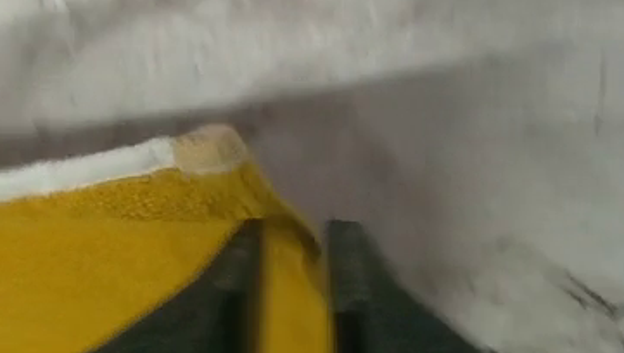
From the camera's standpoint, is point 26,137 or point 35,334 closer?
point 26,137

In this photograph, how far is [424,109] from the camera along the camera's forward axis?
0.201m

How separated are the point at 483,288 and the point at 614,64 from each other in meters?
0.070

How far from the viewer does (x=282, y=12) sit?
0.209m

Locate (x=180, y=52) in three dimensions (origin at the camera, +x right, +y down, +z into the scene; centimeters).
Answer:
(-3.9, -3.7, 22.5)

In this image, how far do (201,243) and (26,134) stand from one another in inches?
2.99

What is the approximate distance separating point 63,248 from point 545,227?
6.18 inches

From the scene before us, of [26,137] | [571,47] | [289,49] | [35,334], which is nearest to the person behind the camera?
[571,47]

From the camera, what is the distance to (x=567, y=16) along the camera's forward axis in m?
0.181

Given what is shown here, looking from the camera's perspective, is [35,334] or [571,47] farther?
[35,334]

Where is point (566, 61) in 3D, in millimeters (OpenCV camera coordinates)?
(63, -29, 184)

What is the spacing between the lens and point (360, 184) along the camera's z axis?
214 mm

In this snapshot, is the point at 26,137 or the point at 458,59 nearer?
the point at 458,59

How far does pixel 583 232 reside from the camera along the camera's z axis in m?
0.194

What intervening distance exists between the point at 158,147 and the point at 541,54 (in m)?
0.117

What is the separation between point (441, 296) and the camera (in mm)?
213

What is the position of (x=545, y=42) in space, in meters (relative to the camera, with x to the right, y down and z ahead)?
(0.059, -0.034, 0.185)

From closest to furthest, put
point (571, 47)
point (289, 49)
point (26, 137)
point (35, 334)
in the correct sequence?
point (571, 47), point (289, 49), point (26, 137), point (35, 334)

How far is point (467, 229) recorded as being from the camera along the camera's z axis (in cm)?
20.5

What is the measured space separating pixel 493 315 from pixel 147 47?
0.423 ft

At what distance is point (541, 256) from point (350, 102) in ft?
0.218

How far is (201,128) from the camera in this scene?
22.9 centimetres

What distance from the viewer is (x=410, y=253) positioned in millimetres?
214
